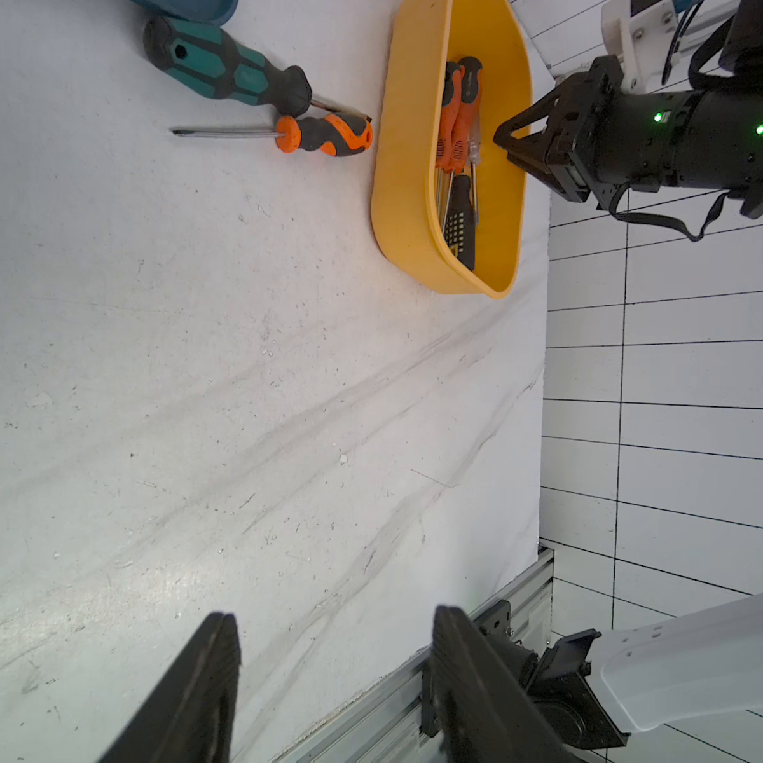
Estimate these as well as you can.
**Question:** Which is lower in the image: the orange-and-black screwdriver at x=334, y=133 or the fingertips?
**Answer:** the fingertips

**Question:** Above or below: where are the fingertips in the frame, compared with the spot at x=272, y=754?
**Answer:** above

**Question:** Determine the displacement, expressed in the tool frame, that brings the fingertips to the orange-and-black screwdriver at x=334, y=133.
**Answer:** right 0.7 centimetres; up 9.8 centimetres; forward 26.4 centimetres

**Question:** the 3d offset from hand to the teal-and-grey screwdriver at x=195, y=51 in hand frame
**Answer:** left 6.2 centimetres; up 12.9 centimetres; forward 19.0 centimetres

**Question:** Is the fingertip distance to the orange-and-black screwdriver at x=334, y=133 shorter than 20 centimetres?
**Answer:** no

